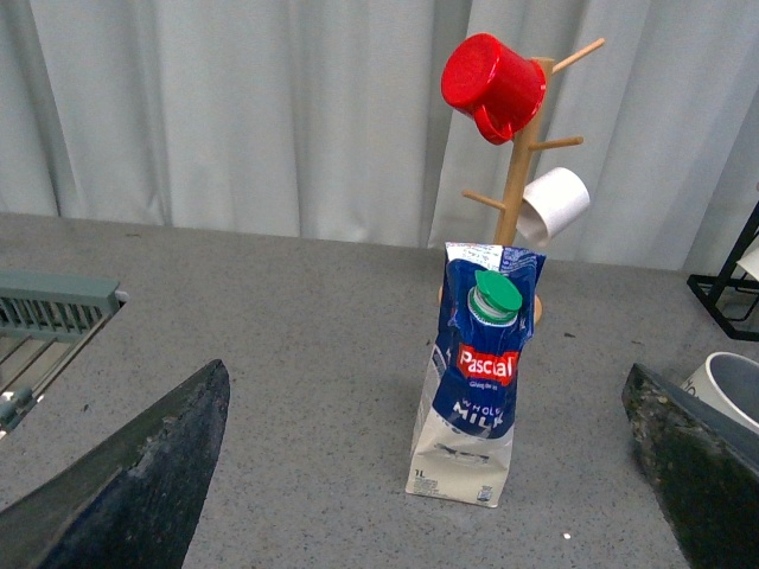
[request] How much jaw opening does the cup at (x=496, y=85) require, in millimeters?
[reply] ~66 millimeters.
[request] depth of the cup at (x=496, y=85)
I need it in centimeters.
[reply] ~39.6 centimeters.
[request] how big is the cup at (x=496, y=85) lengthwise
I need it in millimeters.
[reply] ~93 millimeters.
